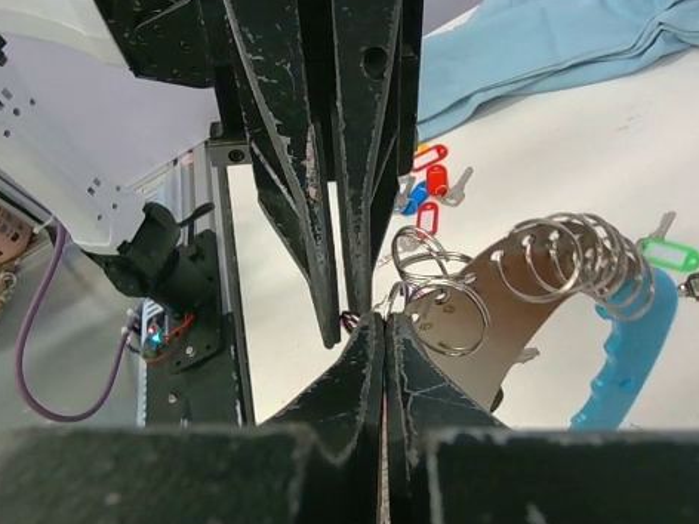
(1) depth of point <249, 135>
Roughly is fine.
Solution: It's 20 centimetres away.
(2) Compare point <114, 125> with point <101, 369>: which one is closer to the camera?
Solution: Pretty sure it's point <101, 369>.
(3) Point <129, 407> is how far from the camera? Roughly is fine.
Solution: 66 centimetres, roughly.
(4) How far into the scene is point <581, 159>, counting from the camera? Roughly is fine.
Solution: 55 centimetres from the camera.
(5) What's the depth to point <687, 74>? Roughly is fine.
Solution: 54 centimetres from the camera.
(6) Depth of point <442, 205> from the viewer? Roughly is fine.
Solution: Somewhere near 60 centimetres.
